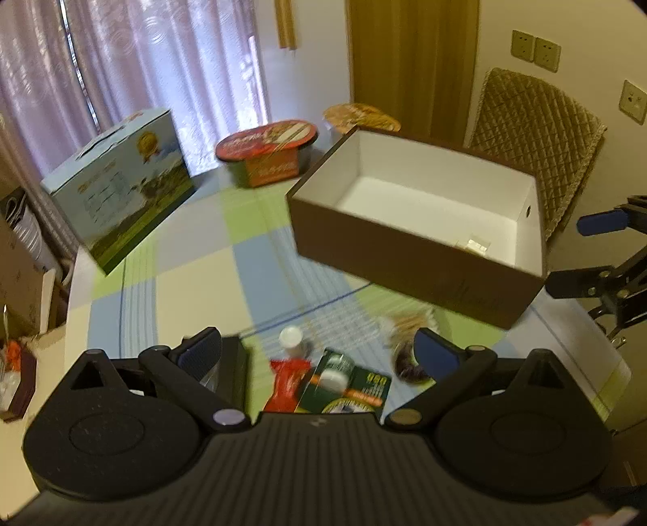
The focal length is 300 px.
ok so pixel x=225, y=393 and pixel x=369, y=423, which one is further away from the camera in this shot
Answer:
pixel x=225, y=393
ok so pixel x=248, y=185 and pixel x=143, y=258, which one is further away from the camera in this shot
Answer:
pixel x=248, y=185
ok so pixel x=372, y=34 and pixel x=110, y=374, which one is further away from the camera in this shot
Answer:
pixel x=372, y=34
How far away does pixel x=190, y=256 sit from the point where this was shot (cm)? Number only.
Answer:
49.2
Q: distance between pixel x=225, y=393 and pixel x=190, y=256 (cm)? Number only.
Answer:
27.9
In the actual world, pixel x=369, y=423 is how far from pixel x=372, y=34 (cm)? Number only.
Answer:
80.5
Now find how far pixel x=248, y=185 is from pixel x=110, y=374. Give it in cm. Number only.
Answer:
56.0
